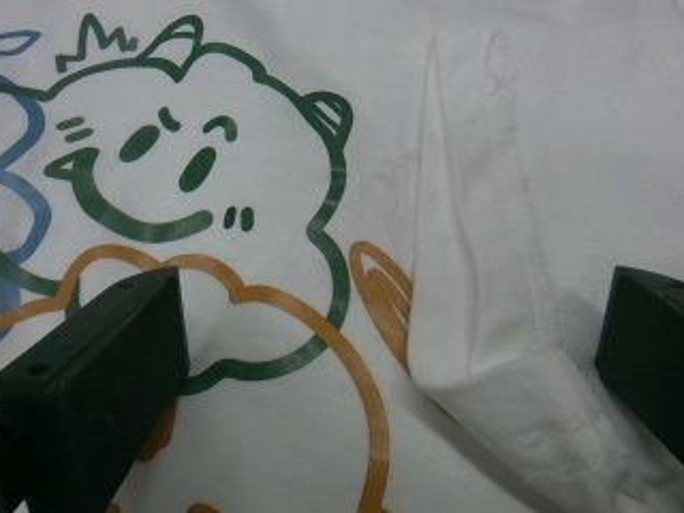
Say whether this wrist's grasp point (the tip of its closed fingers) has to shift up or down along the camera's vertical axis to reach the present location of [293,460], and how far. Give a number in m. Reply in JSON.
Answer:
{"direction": "down", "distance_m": 0.032}

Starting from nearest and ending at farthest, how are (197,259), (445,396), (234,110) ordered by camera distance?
(445,396), (197,259), (234,110)

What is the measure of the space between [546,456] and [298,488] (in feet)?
0.153

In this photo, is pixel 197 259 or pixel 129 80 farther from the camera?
pixel 129 80

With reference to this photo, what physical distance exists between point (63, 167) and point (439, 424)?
0.388 ft

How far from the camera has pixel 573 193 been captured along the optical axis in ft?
0.341

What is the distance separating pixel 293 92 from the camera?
140mm

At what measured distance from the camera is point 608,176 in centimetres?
10.6

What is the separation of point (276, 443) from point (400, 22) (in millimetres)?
133

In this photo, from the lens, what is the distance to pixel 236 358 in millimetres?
103

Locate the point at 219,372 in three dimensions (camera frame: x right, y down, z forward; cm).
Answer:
(-2.7, 2.5, 10.1)

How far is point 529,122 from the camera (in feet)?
0.379

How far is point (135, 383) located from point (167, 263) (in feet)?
0.154

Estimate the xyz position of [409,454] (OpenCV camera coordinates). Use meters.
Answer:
(0.014, 0.040, 0.093)

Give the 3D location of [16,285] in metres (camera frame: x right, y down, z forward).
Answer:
(-0.078, 0.007, 0.112)

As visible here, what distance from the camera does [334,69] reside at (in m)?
0.143

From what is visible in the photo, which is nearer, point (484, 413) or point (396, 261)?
point (484, 413)

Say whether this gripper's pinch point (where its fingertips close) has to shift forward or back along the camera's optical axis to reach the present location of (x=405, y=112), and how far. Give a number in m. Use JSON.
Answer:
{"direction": "forward", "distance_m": 0.022}

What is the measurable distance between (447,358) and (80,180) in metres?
0.107

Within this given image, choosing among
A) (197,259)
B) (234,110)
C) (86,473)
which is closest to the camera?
(86,473)

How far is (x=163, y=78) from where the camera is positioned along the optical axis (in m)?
0.144

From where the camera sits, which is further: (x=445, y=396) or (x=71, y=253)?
(x=71, y=253)

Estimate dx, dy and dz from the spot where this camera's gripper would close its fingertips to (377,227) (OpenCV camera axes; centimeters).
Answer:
(-0.2, -1.6, 0.4)

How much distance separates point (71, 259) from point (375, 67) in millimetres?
101

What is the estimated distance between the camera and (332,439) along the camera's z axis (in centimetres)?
9.5

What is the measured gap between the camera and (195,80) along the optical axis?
143mm

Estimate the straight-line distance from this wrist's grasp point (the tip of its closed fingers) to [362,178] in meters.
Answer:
0.032
